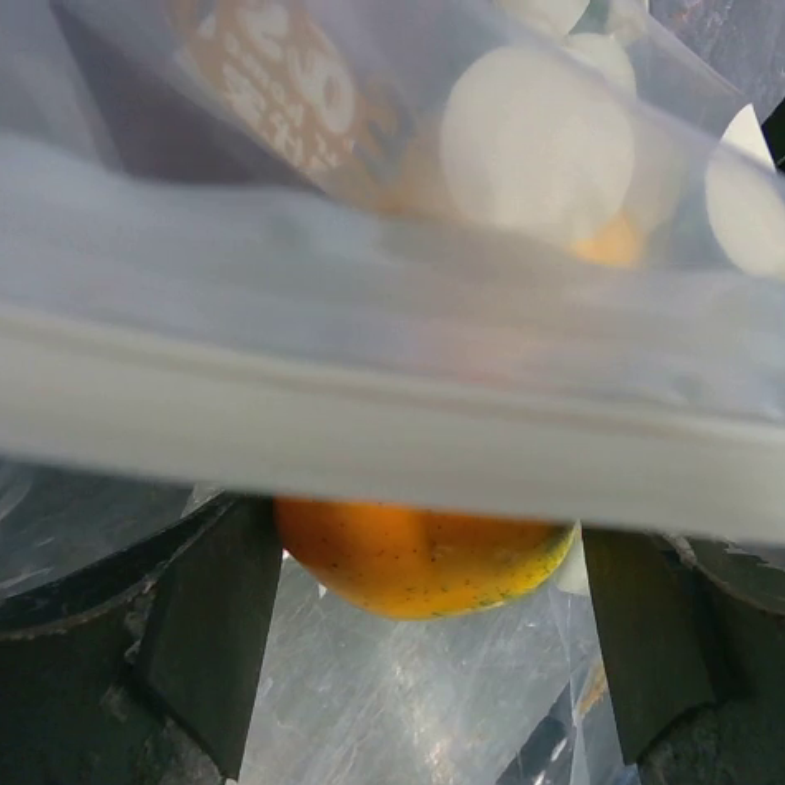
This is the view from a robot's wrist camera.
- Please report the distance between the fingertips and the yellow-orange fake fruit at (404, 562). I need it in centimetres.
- About 3.7 centimetres from the yellow-orange fake fruit at (404, 562).
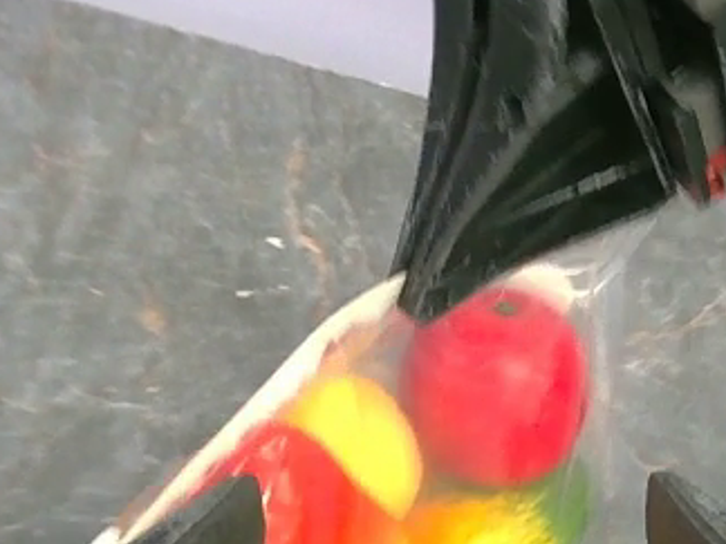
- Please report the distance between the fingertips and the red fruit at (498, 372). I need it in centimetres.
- About 16.0 centimetres from the red fruit at (498, 372).
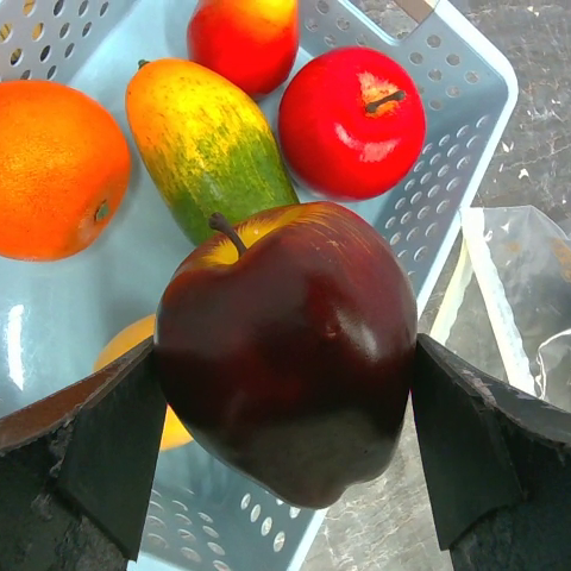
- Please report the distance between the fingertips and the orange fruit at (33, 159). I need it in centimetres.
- About 11.7 centimetres from the orange fruit at (33, 159).
